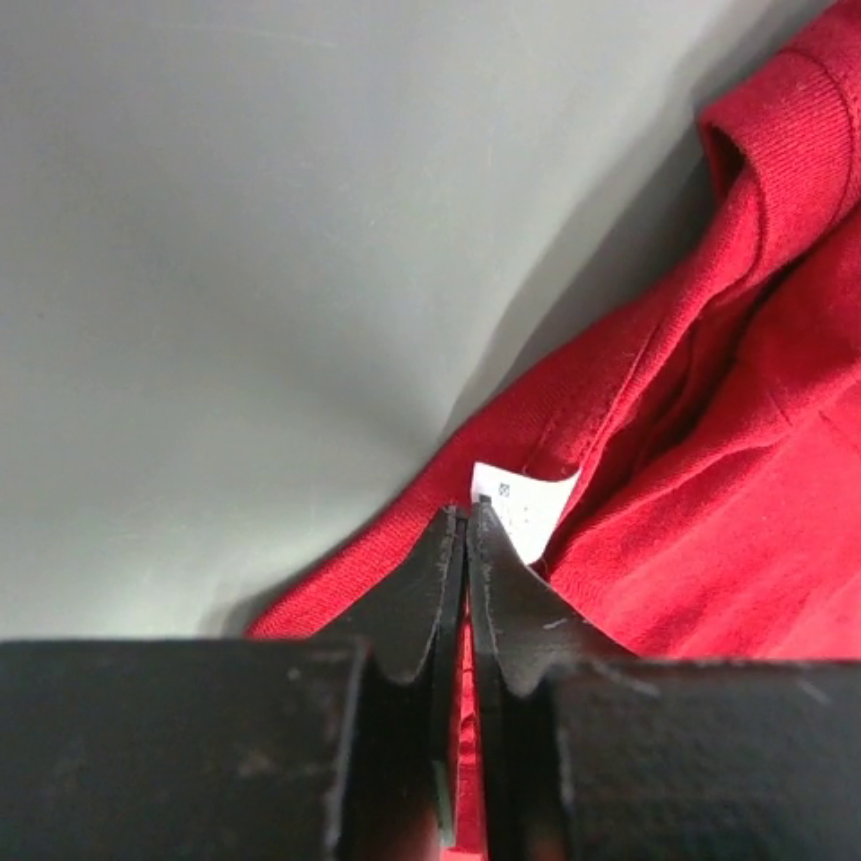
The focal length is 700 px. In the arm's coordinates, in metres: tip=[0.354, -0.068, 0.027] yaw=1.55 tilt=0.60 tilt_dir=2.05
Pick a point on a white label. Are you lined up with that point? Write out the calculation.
White label: at (530, 503)
Where the gripper would land if lowered straight down: (435, 487)
Error right in the picture: about 0.014 m
Error up in the picture: about 0.001 m
Picture right, in the arm's axes = (cos(yaw), sin(yaw)) = (cos(1.55), sin(1.55)) = (0.021, 1.000)
Picture up, in the arm's axes = (-sin(yaw), cos(yaw)) = (-1.000, 0.021)
Move = error right * picture right + error up * picture up = 0.014 * (0.021, 1.000) + 0.001 * (-1.000, 0.021) = (-0.001, 0.014) m
Goal = tip + move = (0.354, -0.068) + (-0.001, 0.014) = (0.353, -0.054) m
Distance to move = sqrt((-0.001)^2 + 0.014^2) = 0.014 m
Lined up (within 0.02 m)? 0.014 < 0.02, so yes
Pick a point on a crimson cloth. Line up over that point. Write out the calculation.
Crimson cloth: at (777, 503)
Where the gripper would land if lowered straight down: (435, 487)
Error right in the picture: about 0.113 m
Error up in the picture: about -0.044 m
Picture right, in the arm's axes = (cos(yaw), sin(yaw)) = (cos(1.55), sin(1.55)) = (0.021, 1.000)
Picture up, in the arm's axes = (-sin(yaw), cos(yaw)) = (-1.000, 0.021)
Move = error right * picture right + error up * picture up = 0.113 * (0.021, 1.000) + (-0.044) * (-1.000, 0.021) = (0.046, 0.112) m
Goal = tip + move = (0.354, -0.068) + (0.046, 0.112) = (0.400, 0.044) m
Distance to move = sqrt(0.046^2 + 0.112^2) = 0.121 m
Lined up before moving (within 0.02 m)? 0.121 >= 0.02, so no
